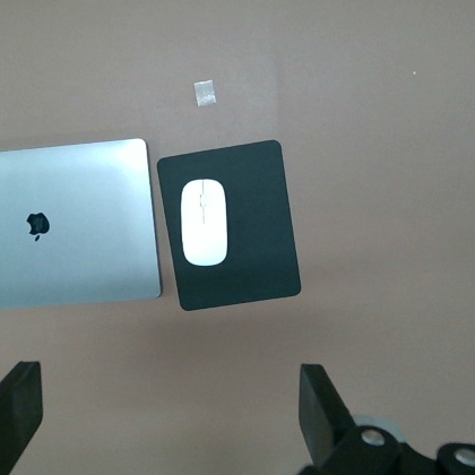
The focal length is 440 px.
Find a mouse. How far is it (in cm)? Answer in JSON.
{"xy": [204, 221], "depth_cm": 56.6}
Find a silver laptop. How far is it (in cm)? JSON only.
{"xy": [39, 226], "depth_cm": 57.8}
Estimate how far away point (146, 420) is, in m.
0.606
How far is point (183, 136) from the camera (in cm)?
56.7
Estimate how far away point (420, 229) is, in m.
0.563
